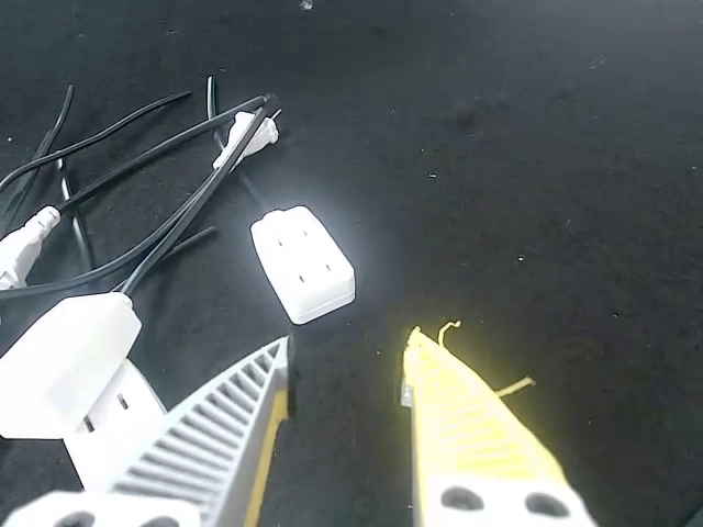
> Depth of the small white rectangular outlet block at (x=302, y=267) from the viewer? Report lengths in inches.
Looks like 8in.
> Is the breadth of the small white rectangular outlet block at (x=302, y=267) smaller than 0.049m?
yes
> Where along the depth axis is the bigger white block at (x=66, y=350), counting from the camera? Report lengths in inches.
Somewhere near 6in.
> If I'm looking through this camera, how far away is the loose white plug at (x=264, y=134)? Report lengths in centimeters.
Roughly 27cm from the viewpoint.
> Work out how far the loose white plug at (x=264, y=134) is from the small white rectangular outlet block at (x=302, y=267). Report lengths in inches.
Straight line: 4in.
